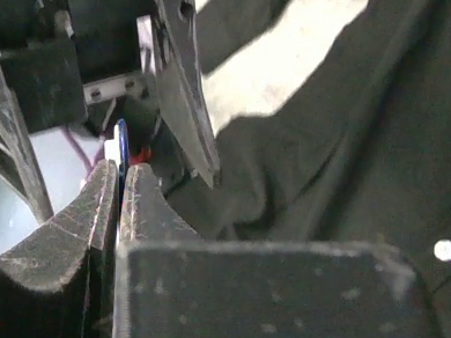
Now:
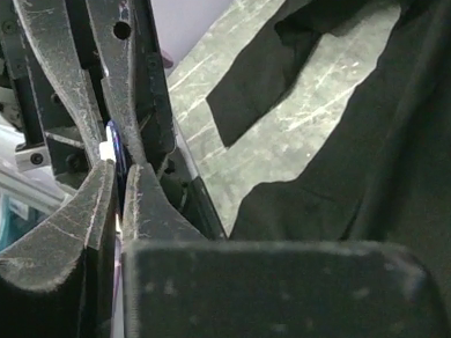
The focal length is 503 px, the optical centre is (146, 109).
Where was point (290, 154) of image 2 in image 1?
[270, 87]
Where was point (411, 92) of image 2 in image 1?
[402, 34]
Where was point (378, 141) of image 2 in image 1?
[362, 82]
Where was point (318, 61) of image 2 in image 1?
out of view
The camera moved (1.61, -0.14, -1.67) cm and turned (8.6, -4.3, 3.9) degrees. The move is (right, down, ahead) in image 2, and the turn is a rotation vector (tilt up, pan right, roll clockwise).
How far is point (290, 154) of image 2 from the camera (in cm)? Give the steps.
Same point in image 1: (270, 87)
Lens distortion: small
Corrected for the turn = (270, 87) rotated by (-8.6, 4.3, -3.9) degrees = (312, 153)
Disparity in x = 312 - 290 = 22 px
Pixels from centre = 312 - 146 = 166 px
Depth = (focal length * move right - pixels from centre * move ahead) / disparity = (503 * 1.61 - 166 * (-1.67)) / 22 = (809.83 - (-277.22)) / 22 = 1087.05 / 22 = 49.4 cm
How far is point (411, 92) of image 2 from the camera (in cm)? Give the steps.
Same point in image 1: (402, 34)
Lens distortion: small
Corrected for the turn = (402, 34) rotated by (-8.6, 4.3, -3.9) degrees = (444, 90)
Disparity in x = 444 - 411 = 33 px
Pixels from centre = 444 - 146 = 298 px
Depth = (focal length * move right - pixels from centre * move ahead) / disparity = (503 * 1.61 - 298 * (-1.67)) / 33 = (809.83 - (-497.66)) / 33 = 1307.49 / 33 = 39.6 cm
